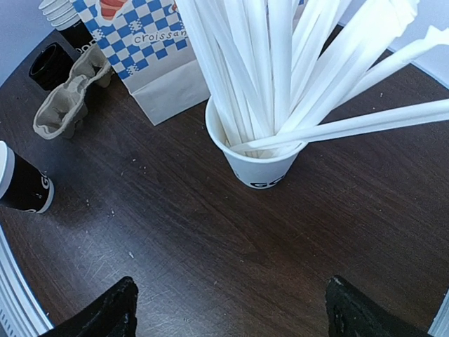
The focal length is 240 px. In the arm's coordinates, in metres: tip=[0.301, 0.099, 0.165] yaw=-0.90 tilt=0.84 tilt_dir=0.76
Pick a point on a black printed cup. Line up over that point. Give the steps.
Black printed cup: pixel (27, 191)
Spot straight below the gripper: (247, 279)
Offset right in the image ≈ -0.290 m
Offset up in the image ≈ 0.086 m
Image right, in the arm's axes = (cos(yaw), sin(yaw)) = (cos(-0.90), sin(-0.90)) = (0.622, -0.783)
Image up, in the arm's axes = (-sin(yaw), cos(yaw)) = (0.783, 0.622)
Move = offset right × image right + offset up × image up = -0.290 × (0.622, -0.783) + 0.086 × (0.783, 0.622) = (-0.113, 0.281) m
Goal = tip + move = (0.301, 0.099) + (-0.113, 0.281) = (0.188, 0.380) m
Length of the move = √((-0.113)² + 0.281²) = 0.303 m
Lined up already (within 0.02 m)? 0.303 ≥ 0.02, so no
